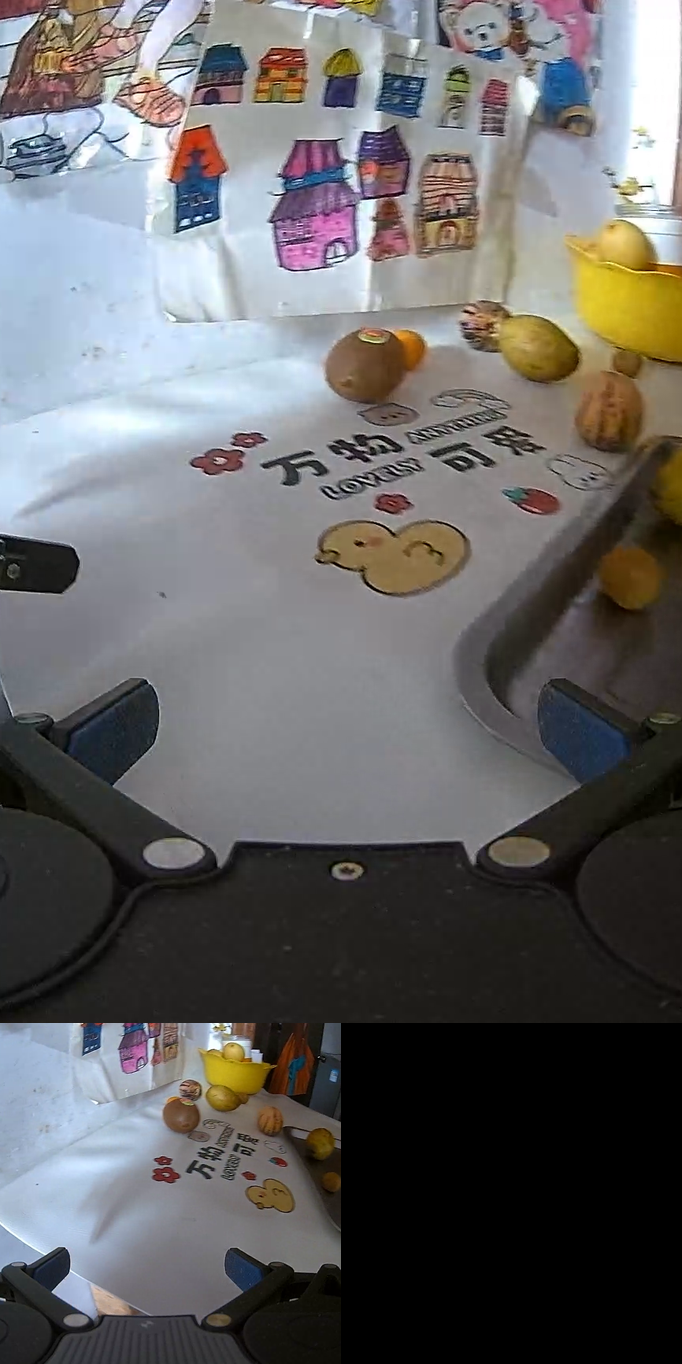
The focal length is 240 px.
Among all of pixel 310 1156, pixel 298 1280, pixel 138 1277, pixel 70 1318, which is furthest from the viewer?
pixel 310 1156

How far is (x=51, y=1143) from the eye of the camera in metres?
0.28

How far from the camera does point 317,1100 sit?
1648mm

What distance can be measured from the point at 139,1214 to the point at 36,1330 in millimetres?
175

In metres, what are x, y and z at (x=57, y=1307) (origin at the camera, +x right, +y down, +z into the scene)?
(-0.033, 0.034, 0.061)

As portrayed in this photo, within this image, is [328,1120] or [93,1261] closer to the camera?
[93,1261]

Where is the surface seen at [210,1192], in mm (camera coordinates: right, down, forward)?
(43, -1, 258)

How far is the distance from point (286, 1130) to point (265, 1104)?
184 mm

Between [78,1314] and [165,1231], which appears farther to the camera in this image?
[165,1231]

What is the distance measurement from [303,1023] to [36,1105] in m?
1.33

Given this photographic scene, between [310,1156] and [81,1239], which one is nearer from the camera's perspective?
[81,1239]

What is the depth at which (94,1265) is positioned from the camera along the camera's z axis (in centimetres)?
17.1

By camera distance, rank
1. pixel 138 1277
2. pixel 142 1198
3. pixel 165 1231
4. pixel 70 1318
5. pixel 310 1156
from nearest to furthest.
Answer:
pixel 70 1318, pixel 138 1277, pixel 165 1231, pixel 142 1198, pixel 310 1156

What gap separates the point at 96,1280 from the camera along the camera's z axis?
0.535ft

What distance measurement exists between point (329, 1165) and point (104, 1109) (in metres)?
0.38

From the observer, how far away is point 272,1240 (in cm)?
21.1

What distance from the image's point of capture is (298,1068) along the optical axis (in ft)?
3.50

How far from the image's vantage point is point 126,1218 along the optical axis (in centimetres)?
21.4

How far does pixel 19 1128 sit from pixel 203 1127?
0.941ft

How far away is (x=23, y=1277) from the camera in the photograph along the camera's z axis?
3.00 inches

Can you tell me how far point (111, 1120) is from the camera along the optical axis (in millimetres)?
367

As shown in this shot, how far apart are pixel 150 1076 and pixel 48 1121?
8.99 inches

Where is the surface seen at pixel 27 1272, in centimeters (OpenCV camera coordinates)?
(-6.2, 3.5, 9.0)
